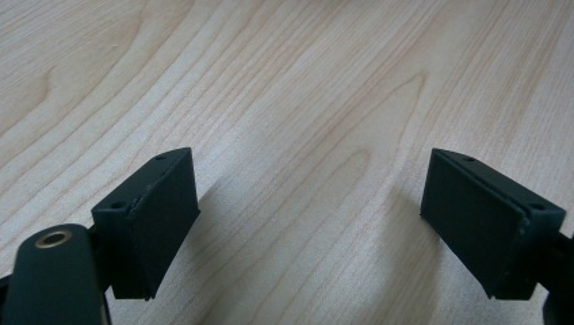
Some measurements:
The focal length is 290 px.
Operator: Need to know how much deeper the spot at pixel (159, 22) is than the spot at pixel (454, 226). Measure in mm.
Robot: 67
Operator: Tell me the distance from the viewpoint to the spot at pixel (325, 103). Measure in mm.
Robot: 121
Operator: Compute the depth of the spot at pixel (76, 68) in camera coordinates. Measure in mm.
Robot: 130
